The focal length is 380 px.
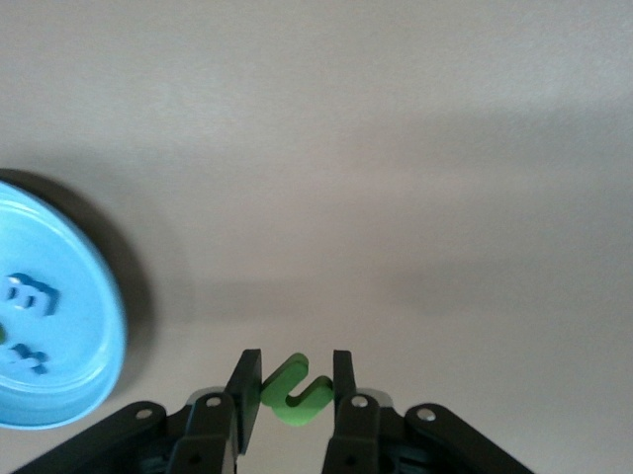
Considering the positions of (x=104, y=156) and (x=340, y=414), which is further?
(x=104, y=156)

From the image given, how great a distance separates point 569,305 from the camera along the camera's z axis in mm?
251

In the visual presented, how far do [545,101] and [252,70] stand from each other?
6.69 inches

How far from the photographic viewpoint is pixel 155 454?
105 mm

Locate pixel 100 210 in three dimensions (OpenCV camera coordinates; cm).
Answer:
(-15.1, -2.1, 26.2)

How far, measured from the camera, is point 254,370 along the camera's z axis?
14.6 cm

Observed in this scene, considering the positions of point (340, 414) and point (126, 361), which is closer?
point (340, 414)

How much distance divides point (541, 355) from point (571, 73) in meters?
0.180

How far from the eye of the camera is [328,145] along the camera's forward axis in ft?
0.772

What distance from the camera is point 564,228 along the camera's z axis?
23.6 centimetres

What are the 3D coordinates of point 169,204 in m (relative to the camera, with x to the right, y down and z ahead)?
(-0.100, -0.024, 0.256)

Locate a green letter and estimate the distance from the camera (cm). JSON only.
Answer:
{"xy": [283, 383], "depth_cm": 15.4}

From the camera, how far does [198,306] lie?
27.6cm

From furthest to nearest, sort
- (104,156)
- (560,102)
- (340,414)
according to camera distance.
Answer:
(104,156)
(560,102)
(340,414)

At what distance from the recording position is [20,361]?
0.295 m

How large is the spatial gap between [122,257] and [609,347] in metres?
0.341

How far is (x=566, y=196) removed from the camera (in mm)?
231

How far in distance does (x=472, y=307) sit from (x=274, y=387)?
16.0 centimetres
